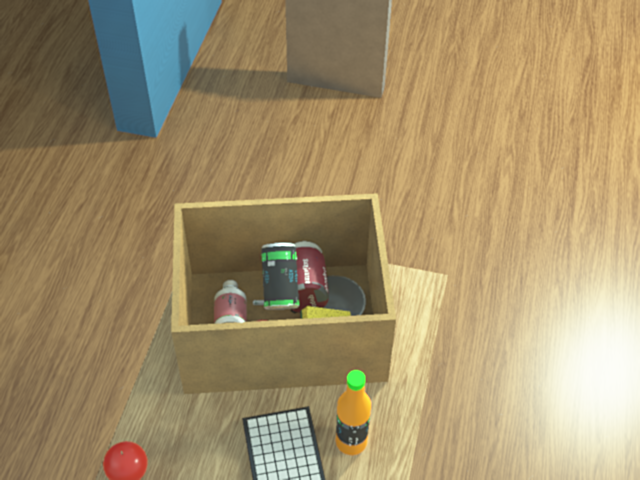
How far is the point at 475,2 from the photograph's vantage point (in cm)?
382.7

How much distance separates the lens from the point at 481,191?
10.477 ft

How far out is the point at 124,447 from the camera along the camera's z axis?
1.704 meters

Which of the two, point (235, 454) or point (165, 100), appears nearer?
point (235, 454)

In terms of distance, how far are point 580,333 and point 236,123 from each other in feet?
4.556

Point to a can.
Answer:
(280, 276)

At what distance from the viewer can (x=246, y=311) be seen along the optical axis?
1.912m

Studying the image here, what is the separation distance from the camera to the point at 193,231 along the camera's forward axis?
1.918m

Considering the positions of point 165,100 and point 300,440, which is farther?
point 165,100

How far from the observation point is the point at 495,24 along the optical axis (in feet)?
12.275

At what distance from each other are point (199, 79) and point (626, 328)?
174.8cm

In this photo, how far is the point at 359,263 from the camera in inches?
80.44

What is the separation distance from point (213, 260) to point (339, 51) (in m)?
1.550

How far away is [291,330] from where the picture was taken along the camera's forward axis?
1.705 m

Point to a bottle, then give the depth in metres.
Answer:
(230, 304), 1.883 metres

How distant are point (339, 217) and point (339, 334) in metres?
0.289

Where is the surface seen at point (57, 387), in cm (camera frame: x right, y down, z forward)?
(-74.8, 42.0, 271.3)

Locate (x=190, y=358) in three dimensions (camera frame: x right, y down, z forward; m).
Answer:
(-0.238, 0.218, 1.752)

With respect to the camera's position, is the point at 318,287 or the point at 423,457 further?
the point at 423,457
